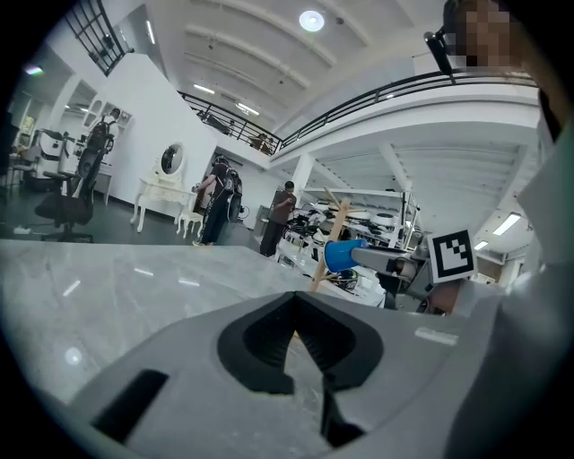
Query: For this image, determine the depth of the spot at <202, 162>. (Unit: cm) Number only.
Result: 249.6
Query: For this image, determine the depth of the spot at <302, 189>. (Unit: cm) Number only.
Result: 259.0
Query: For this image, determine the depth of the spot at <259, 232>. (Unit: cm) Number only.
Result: 521.1
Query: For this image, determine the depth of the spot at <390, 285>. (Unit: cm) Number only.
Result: 21.2
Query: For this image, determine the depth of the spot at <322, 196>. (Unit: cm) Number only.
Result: 264.6
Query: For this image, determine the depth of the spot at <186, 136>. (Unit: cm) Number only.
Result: 215.7
